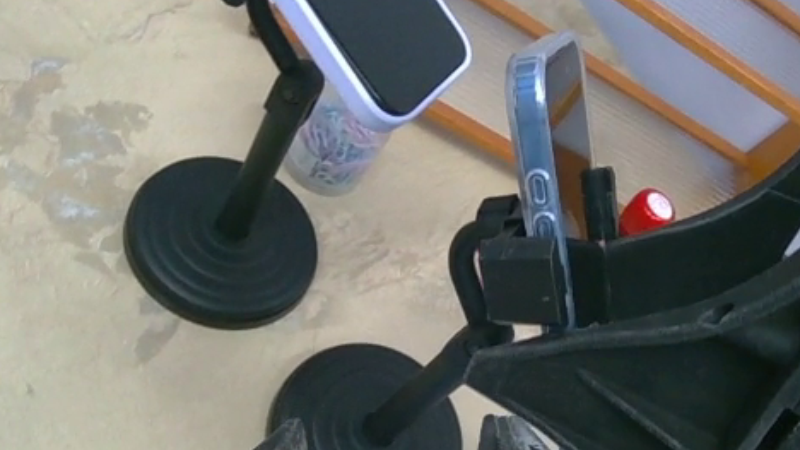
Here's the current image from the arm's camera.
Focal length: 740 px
Operator: To push the phone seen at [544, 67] aside, should the gripper travel along the left or right part of the frame?
(a) right (b) left
Robot: (a)
Operator: Which side border of the image, right or left, has less space between it and the phone?
(a) left (b) right
Robot: (b)
